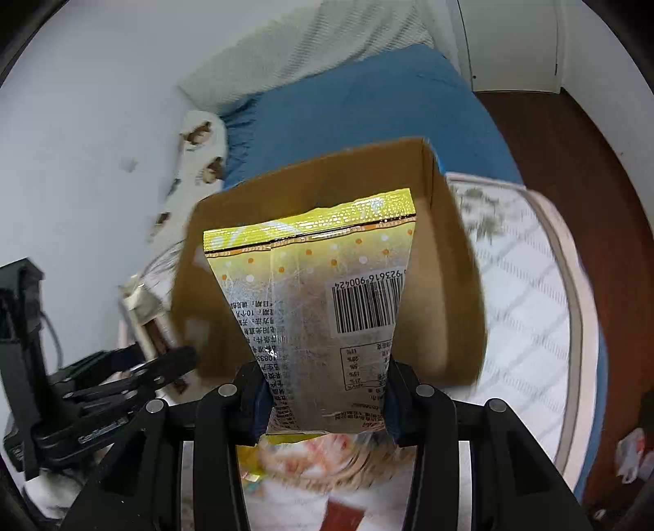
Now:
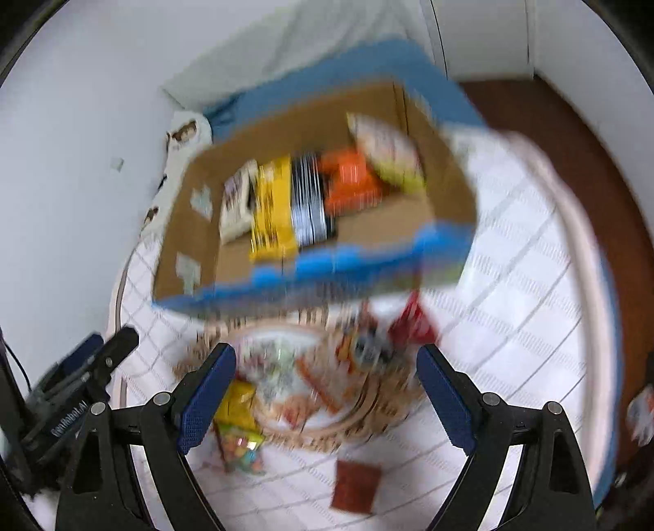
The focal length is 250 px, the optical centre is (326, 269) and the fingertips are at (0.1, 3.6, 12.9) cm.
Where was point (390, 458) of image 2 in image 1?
[373, 505]
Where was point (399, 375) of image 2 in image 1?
[386, 449]
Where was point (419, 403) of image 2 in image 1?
[402, 469]
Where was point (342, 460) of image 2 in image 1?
[332, 501]
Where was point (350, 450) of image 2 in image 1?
[339, 495]
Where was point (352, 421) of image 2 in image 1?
[343, 475]
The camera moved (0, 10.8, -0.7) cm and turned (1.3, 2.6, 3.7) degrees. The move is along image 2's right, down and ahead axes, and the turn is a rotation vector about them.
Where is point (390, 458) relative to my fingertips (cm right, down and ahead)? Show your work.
Same point in image 1: (373, 505)
Lens distortion: too large to triangulate
Depth by eye ≈ 23.1 cm
Right of the camera ≈ 7.8 cm
Down from the camera ≈ 23.0 cm
Offset = (right, down, depth) - fingertips = (7.8, 23.0, 23.1) - (0.1, 3.6, 12.9) = (7.7, 19.4, 10.2) cm
Between the fingers? no
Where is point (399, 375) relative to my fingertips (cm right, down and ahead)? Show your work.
Same point in image 1: (386, 449)
Lens distortion: too large to triangulate
Depth by eye ≈ 25.4 cm
Right of the camera ≈ 8.2 cm
Down from the camera ≈ 11.9 cm
Offset = (right, down, depth) - fingertips = (8.2, 11.9, 25.4) - (0.1, 3.6, 12.9) = (8.1, 8.3, 12.5) cm
Between the fingers? no
